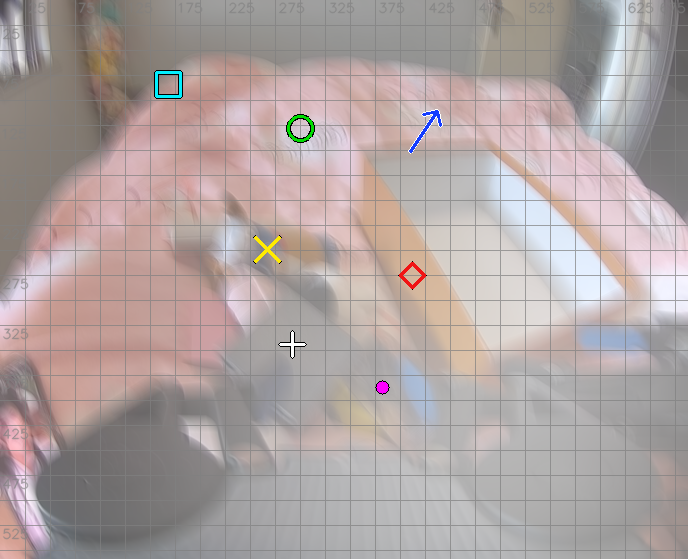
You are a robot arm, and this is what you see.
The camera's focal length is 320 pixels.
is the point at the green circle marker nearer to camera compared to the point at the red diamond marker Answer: No.
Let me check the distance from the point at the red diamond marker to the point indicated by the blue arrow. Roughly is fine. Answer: 61 centimetres.
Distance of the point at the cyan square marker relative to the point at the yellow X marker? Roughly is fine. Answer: 72 centimetres.
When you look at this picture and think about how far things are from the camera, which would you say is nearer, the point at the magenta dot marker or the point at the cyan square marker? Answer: The point at the magenta dot marker.
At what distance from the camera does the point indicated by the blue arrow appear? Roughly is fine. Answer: 69 centimetres.
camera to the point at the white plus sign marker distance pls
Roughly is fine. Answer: 21 centimetres.
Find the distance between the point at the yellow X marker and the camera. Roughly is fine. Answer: 28 centimetres.
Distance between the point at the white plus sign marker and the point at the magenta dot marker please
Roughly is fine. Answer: 8 centimetres.
